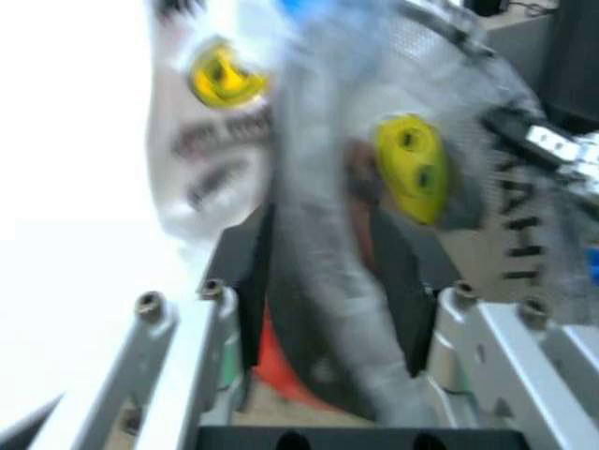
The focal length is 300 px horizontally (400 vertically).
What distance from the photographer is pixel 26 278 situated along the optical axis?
15.96 inches

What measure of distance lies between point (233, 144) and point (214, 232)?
0.117 meters

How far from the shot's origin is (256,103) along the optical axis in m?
0.433

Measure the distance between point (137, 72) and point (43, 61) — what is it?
0.301 feet

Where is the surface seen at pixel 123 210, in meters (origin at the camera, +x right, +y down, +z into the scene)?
(-0.252, -0.018, 0.434)

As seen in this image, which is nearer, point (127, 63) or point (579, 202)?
point (579, 202)

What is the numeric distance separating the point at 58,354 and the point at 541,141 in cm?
63.3

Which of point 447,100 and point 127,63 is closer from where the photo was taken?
point 447,100

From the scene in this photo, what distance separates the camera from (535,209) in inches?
9.49

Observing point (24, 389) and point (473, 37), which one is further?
point (24, 389)

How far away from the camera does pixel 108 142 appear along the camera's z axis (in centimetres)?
39.2

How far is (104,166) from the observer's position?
401 mm

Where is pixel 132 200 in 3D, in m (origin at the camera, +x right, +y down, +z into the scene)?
(-0.239, -0.029, 0.434)

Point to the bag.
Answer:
(327, 280)

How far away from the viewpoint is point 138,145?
1.351ft

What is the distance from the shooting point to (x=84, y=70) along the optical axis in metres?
0.352

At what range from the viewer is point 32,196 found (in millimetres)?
373

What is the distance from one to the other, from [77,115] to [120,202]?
9.8 cm
